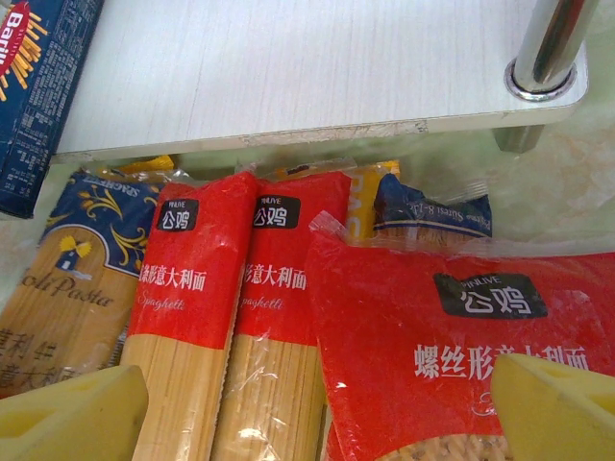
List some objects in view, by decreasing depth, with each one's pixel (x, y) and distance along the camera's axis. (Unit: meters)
- yellow pasta package: [163, 162], 0.315 m
- blue pasta box: [44, 44], 0.291 m
- yellow pasta package: [365, 180], 0.247 m
- red spaghetti package: [183, 316], 0.217 m
- blue spaghetti package: [405, 215], 0.212 m
- red spaghetti package: [273, 402], 0.201 m
- red spaghetti package: [409, 343], 0.158 m

